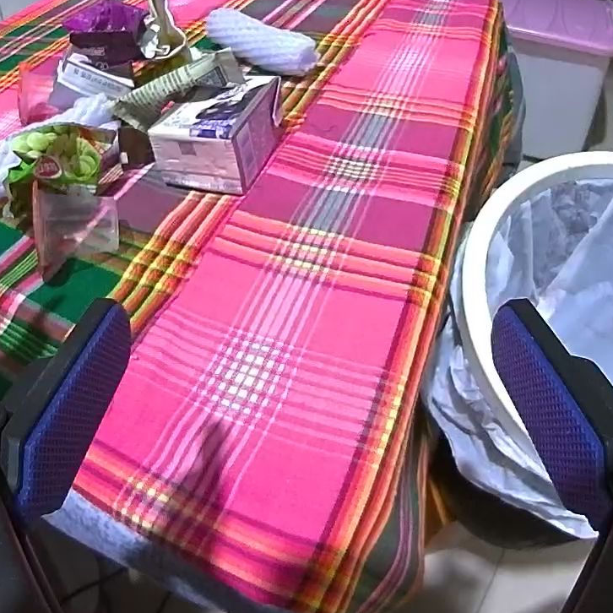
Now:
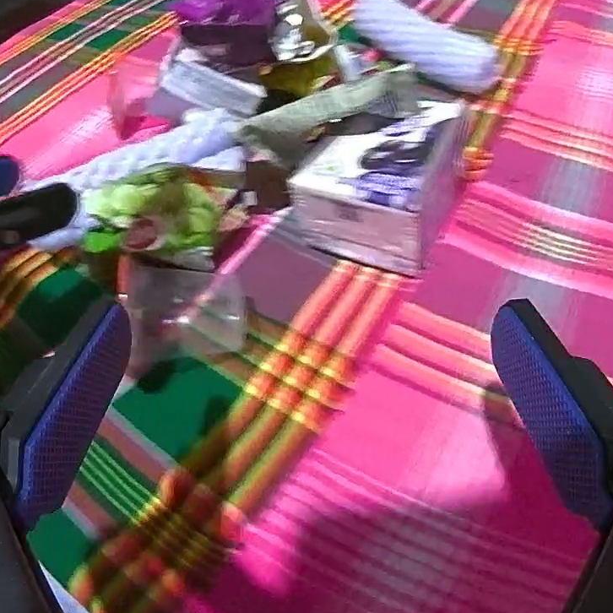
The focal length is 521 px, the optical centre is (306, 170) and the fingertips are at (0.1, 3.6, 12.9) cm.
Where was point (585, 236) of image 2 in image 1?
[380, 162]
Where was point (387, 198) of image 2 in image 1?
[212, 132]
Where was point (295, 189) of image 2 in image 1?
[152, 139]
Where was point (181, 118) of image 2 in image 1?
[72, 104]
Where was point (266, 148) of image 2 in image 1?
[133, 118]
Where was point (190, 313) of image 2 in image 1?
[82, 234]
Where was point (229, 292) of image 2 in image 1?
[109, 218]
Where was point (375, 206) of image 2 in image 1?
[203, 139]
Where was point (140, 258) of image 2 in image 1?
[46, 187]
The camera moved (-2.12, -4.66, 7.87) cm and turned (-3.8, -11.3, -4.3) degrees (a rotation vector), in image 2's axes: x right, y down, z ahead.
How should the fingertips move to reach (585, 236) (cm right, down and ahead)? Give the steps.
Match in image 1: (380, 162)
Lens distortion: too large to triangulate
Depth by eye ≈ 19.8 cm
Right of the camera ≈ 11.9 cm
Down from the camera ≈ 2.8 cm
Offset = (right, down, depth) - fingertips = (11.9, 2.8, 19.8) - (0.1, 3.6, 12.9) = (11.8, -0.8, 6.9) cm
Would the fingertips close on that exact spot? no
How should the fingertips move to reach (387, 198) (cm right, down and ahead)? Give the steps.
Match in image 1: (212, 132)
Lens distortion: small
Corrected for the turn = (212, 132) rotated by (3.8, 11.3, 4.3) degrees = (320, 95)
Disparity in y = 95 - 198 = -103 px
Pixels from centre = 95 - 170 = -75 px
Depth = (focal length × move down - pixels from centre × move ahead) / disparity = (521 × (-4.66) - (-75) × 7.87) / (-103) = (-2427.86 - (-590.25)) / (-103) = -1837.61 / (-103) = 17.8 cm
Right of the camera = (x - centre x) × depth / focal length = (387 - 306) × 17.8 / 521 = 2.8 cm
Down from the camera = (y - centre y) × depth / focal length = (198 - 170) × 17.8 / 521 = 1.0 cm
Offset = (right, down, depth) - fingertips = (2.8, 1.0, 17.8) - (0.1, 3.6, 12.9) = (2.7, -2.6, 4.9) cm
Would the fingertips close on that exact spot? no
